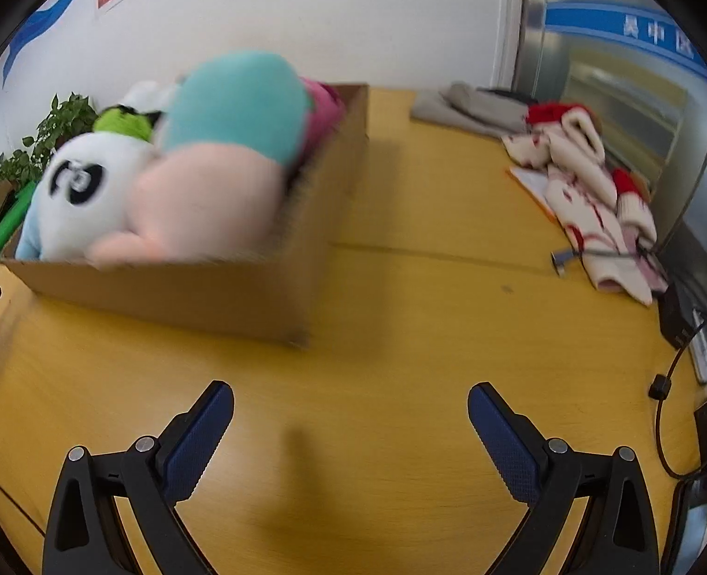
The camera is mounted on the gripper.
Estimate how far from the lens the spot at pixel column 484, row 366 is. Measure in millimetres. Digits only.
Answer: 157
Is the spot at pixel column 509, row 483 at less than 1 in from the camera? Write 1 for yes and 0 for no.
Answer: 0
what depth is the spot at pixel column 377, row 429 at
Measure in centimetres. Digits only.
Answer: 13.5
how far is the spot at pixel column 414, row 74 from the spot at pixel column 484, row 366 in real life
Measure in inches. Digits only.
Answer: 35.1
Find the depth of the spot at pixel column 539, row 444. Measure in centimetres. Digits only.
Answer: 6.1
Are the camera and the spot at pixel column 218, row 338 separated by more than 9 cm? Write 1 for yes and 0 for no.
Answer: 1
